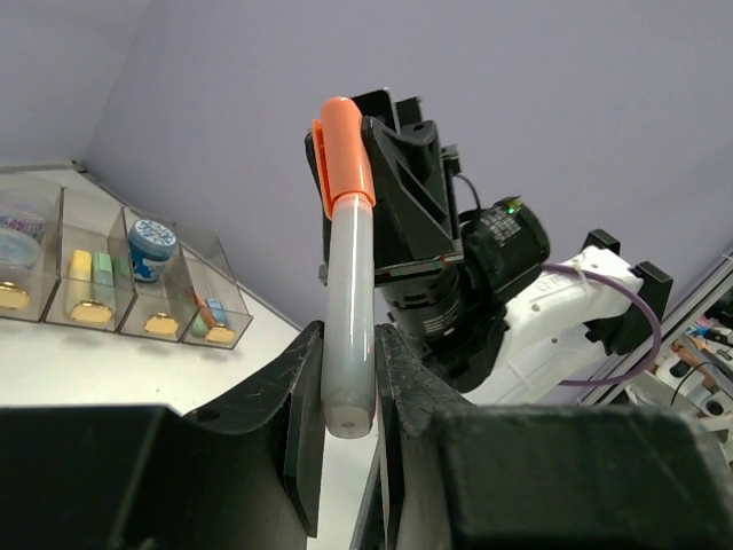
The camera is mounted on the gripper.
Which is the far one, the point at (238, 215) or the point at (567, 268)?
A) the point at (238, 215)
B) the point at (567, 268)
A
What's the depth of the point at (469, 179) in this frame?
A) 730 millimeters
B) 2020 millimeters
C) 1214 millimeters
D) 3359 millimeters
A
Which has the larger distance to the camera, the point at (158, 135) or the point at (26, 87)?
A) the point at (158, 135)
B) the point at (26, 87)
A
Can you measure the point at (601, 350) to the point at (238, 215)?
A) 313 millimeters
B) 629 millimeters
B
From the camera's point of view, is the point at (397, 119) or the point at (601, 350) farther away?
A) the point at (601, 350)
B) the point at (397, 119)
A
